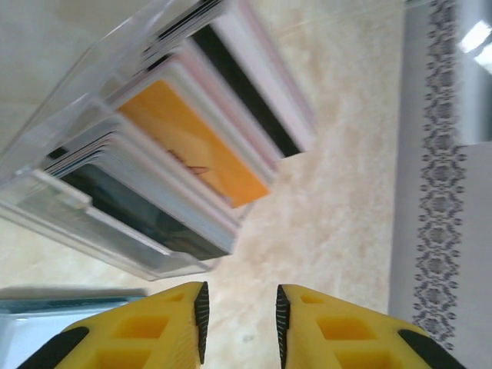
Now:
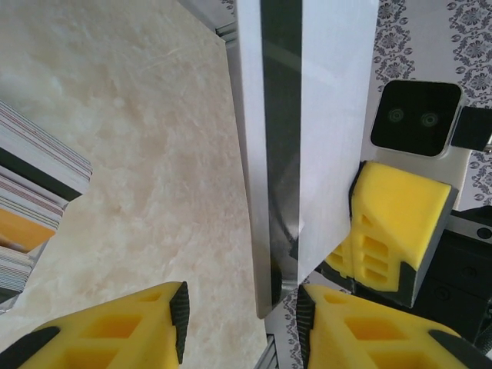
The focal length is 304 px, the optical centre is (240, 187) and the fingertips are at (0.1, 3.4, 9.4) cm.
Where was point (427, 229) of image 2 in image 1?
out of view
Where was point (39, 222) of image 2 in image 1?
[258, 177]
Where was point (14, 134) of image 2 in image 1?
[271, 63]
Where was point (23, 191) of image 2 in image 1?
[256, 139]
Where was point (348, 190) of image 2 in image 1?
out of view
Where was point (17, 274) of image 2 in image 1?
[227, 231]
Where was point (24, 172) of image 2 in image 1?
[261, 116]
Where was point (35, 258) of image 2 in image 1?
[240, 217]
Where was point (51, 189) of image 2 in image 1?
[276, 140]
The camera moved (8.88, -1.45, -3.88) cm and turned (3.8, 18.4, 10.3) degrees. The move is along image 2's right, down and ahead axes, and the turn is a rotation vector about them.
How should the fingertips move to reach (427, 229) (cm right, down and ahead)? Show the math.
Match in image 1: out of view, so can't triangulate
Estimated depth ≈ 10.8 cm
Right of the camera = (x − centre x) × depth / focal length = (427 − 240) × 10.8 / 304 = 6.6 cm
Down from the camera = (y − centre y) × depth / focal length = (229 − 187) × 10.8 / 304 = 1.5 cm
Offset = (right, down, depth) − fingertips = (6.6, 1.5, 10.8) − (0.1, 3.4, 9.4) = (6.5, -1.9, 1.4) cm
Would the fingertips close on that exact spot? no
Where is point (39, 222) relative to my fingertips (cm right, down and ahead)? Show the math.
Match in image 1: (258, 177)
Lens distortion: small
Corrected for the turn = (258, 177) rotated by (-3.8, -18.4, -10.3) degrees = (159, 203)
Parallax in x = 159 − 39 = 120 px
Pixels from centre = 159 − 240 = -81 px
Depth = (focal length × move right − pixels from centre × move ahead) / parallax = (304 × 8.88 − (-81) × (-3.88)) / 120 = (2699.52 − 314.28) / 120 = 2385.24 / 120 = 19.9 cm
Right of the camera ≈ -13.4 cm
Down from the camera ≈ 2.4 cm
Offset = (right, down, depth) − fingertips = (-13.4, 2.4, 19.9) − (0.1, 3.4, 9.4) = (-13.5, -1.0, 10.5) cm
Would the fingertips close on that exact spot? no
